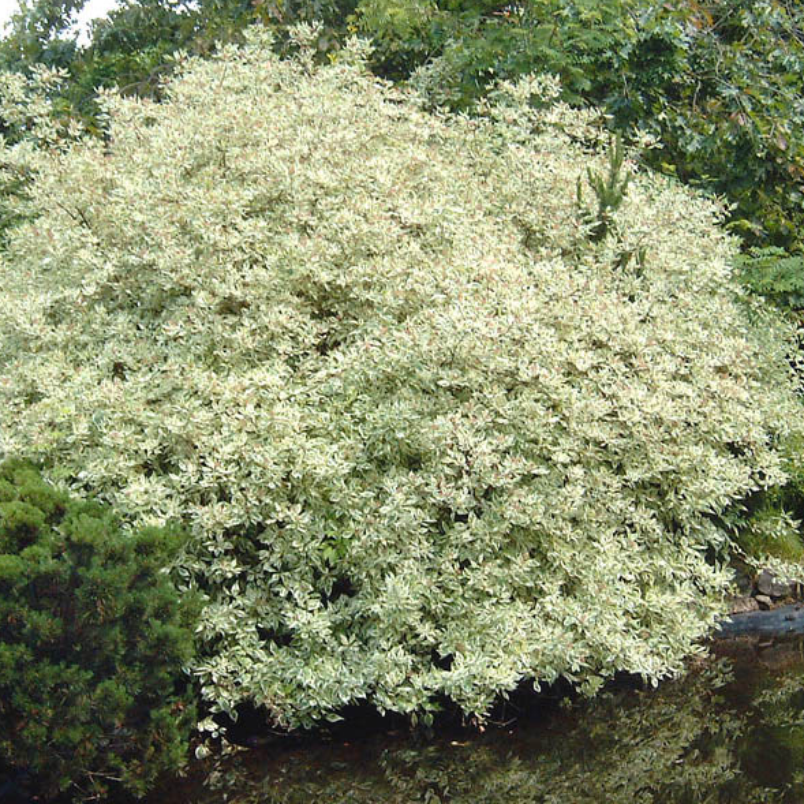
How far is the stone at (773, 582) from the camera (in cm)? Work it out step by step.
Edge pixels: (755, 577), (794, 595)
Real size ≈ 29.1 cm
Size in pixels = √((794 − 755)² + (595 − 577)²) = 43 px
Focal length ≈ 1000 px
Distance from the camera = focal length × real size / size in pixels = 1000 × 29.1 / 43 = 676.7 cm
